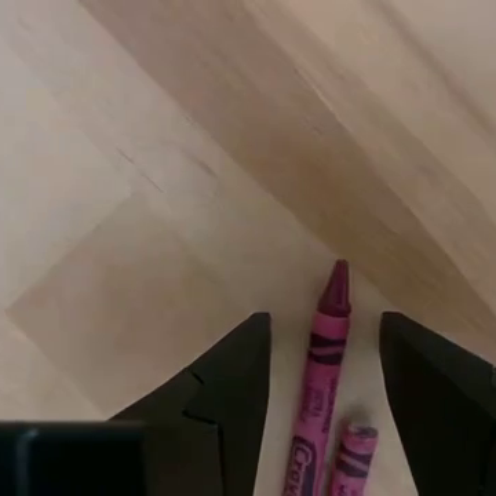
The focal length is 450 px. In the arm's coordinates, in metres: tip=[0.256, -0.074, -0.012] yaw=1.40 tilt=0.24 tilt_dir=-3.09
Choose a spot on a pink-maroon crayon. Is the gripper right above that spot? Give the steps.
Pink-maroon crayon: pixel (328, 335)
Where the gripper would land: (330, 327)
Gap right in the picture ≈ 0.000 m
Gap up in the picture ≈ 0.000 m
Picture right, in the arm's axes = (cos(yaw), sin(yaw)) = (cos(1.40), sin(1.40)) = (0.170, 0.985)
Picture up, in the arm's axes = (-sin(yaw), cos(yaw)) = (-0.985, 0.170)
Move = gap right · picture right + gap up · picture up = 0.000 · (0.170, 0.985) + 0.000 · (-0.985, 0.170) = (0.000, 0.000) m
Goal = tip + move = (0.256, -0.074) + (0.000, 0.000) = (0.256, -0.074) m
Distance to move = √(0.000² + 0.000²) = 0.000 m
Lined up (within 0.02 m)? 0.000 < 0.02, so yes
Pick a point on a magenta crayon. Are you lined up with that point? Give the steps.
Magenta crayon: pixel (356, 449)
Where the gripper would land: (330, 327)
Gap right in the picture ≈ 0.007 m
Gap up in the picture ≈ -0.030 m
Picture right, in the arm's axes = (cos(yaw), sin(yaw)) = (cos(1.40), sin(1.40)) = (0.170, 0.985)
Picture up, in the arm's axes = (-sin(yaw), cos(yaw)) = (-0.985, 0.170)
Move = gap right · picture right + gap up · picture up = 0.007 · (0.170, 0.985) + (-0.030) · (-0.985, 0.170) = (0.031, 0.002) m
Goal = tip + move = (0.256, -0.074) + (0.031, 0.002) = (0.287, -0.072) m
Distance to move = √(0.031² + 0.002²) = 0.031 m
Lined up (within 0.02 m)? 0.031 ≥ 0.02, so no
